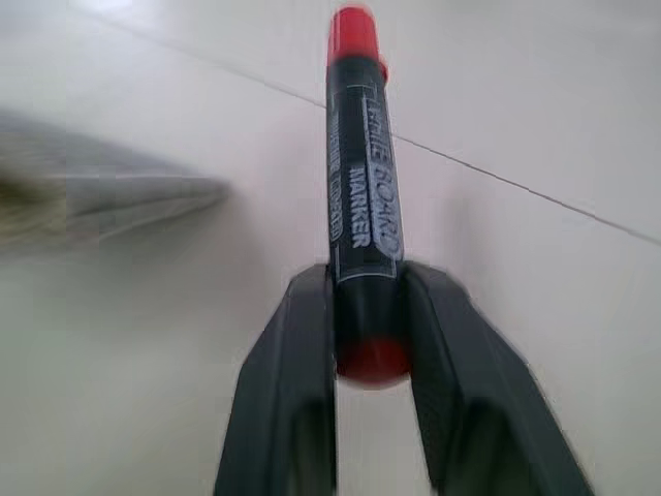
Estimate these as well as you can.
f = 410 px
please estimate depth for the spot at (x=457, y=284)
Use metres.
0.079 metres or so.
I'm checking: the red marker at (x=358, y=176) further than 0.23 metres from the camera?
no
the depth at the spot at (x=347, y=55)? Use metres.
The camera is 0.127 metres from the spot at (x=347, y=55).
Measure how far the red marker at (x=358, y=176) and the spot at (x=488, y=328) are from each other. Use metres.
approx 0.047 metres
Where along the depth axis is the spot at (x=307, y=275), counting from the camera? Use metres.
That's 0.086 metres.
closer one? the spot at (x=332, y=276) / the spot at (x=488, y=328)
It's the spot at (x=488, y=328).
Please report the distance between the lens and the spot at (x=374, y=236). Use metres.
Roughly 0.090 metres from the viewpoint.
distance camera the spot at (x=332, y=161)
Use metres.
Depth: 0.105 metres.
